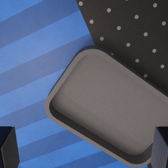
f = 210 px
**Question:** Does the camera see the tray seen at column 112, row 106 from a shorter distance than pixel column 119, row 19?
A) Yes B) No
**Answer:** B

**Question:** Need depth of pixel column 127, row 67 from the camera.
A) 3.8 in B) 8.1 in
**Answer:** B

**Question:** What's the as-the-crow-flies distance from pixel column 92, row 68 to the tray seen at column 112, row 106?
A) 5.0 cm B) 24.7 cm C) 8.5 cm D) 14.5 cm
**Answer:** A

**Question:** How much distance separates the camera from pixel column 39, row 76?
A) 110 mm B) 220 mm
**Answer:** B

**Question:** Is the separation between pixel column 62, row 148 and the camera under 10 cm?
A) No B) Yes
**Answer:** A

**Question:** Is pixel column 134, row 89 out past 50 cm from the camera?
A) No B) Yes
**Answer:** A

